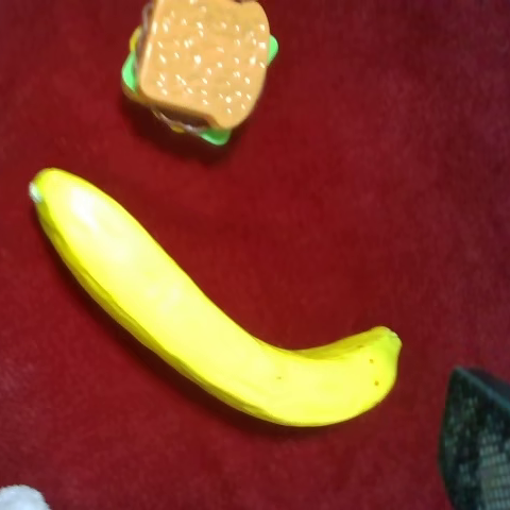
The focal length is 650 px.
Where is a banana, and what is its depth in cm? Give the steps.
Pixel: (325, 385)
Endpoints: (50, 240), (379, 401)
Size in the image = √((379 - 50)² + (401 - 240)²) = 366 px
Physical size ≈ 16.4 cm
Depth = focal length · physical size / size in the image = 650 · 16.4 / 366 = 29.1 cm
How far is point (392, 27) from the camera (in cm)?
32.1
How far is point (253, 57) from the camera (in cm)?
26.7
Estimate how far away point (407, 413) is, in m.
0.338
